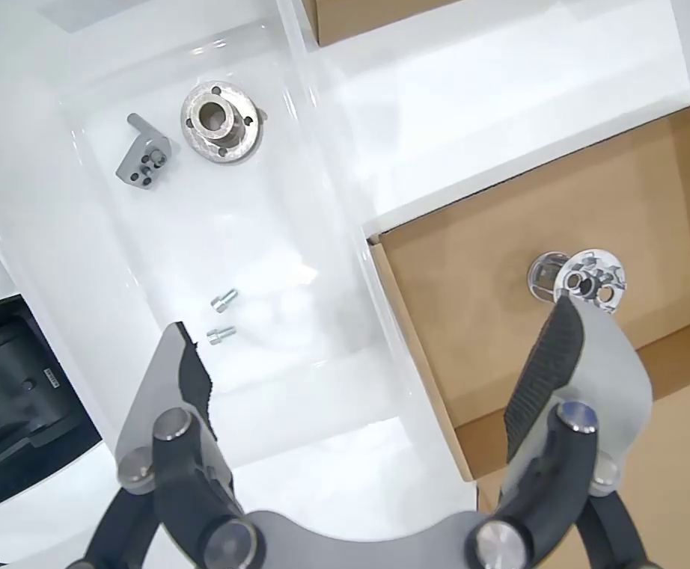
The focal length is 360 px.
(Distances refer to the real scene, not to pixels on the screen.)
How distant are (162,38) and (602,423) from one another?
351 millimetres

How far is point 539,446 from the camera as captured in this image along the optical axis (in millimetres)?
71

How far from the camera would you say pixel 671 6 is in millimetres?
259

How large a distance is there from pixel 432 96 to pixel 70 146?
0.286 m

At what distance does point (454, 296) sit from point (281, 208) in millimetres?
166

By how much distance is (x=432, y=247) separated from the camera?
30.1cm

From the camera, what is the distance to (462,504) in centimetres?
36.3

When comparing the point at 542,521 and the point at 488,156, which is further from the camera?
the point at 488,156

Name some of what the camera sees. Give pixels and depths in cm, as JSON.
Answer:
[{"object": "darker grey bracket", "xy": [144, 164], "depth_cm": 27.7}, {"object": "tray", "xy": [5, 117], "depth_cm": 28.2}, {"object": "dull grey hub", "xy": [221, 132], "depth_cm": 26.6}]

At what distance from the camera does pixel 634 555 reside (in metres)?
0.062

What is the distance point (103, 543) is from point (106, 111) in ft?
1.015

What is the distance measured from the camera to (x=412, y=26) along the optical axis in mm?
265

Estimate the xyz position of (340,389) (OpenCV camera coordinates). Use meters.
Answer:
(-0.005, 0.101, 0.339)

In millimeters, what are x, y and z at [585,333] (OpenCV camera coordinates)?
(59, 13, 82)

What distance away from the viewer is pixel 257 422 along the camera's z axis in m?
0.345

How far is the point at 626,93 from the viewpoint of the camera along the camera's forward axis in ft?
0.897

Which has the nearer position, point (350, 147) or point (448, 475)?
point (350, 147)

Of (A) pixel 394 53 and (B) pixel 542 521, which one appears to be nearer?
(B) pixel 542 521
